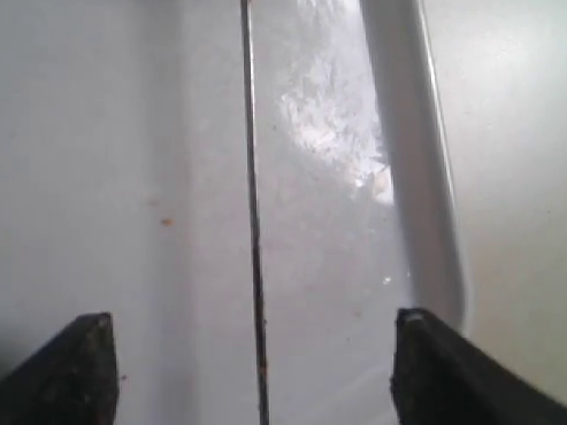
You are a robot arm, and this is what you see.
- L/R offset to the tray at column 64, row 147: left by 1.7 in
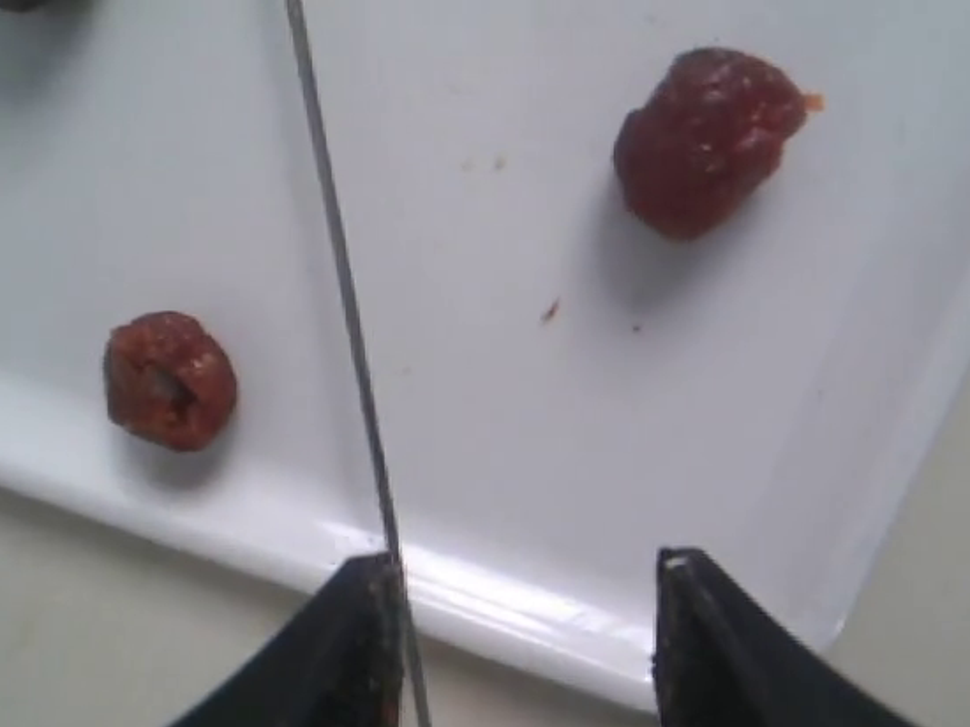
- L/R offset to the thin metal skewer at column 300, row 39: left by 1.5 in
